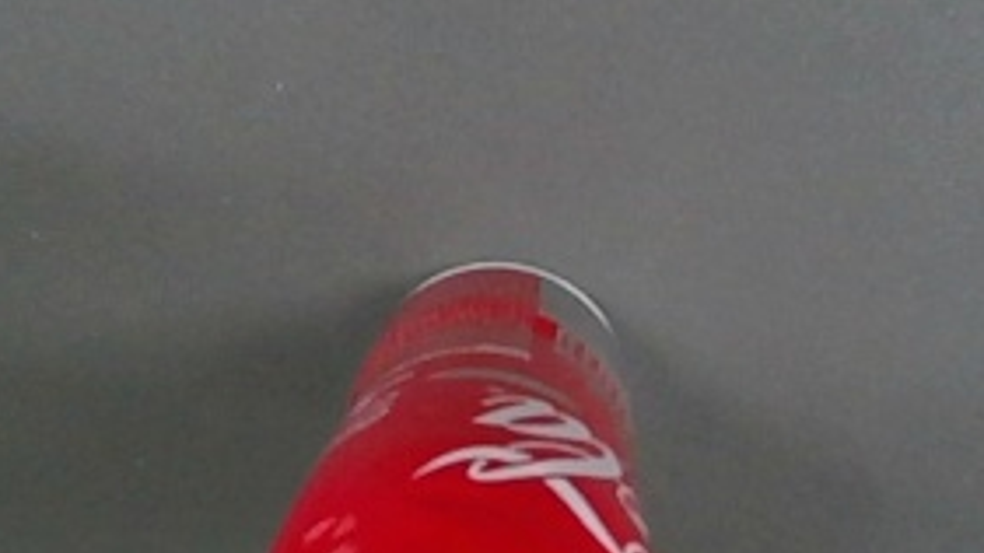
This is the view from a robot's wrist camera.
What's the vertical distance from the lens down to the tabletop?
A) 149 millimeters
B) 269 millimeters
B
